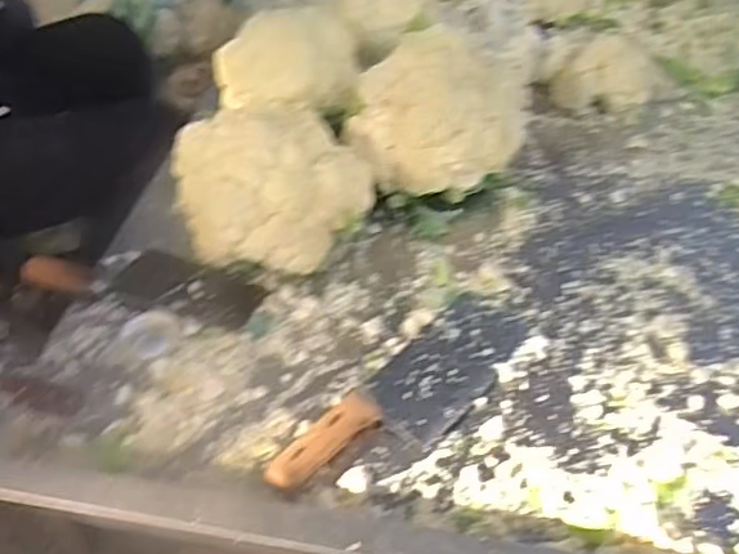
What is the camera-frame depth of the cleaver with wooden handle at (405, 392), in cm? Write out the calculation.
Edges: (306, 487), (521, 303)
True size across the view: about 26.3 cm
Size in the image = sqrt((521 - 306)^2 + (487 - 303)^2) = 283 px
Focal length: about 730 px
Depth = focal length * true size / size in the image = 730 * 26.3 / 283 = 67.8 cm
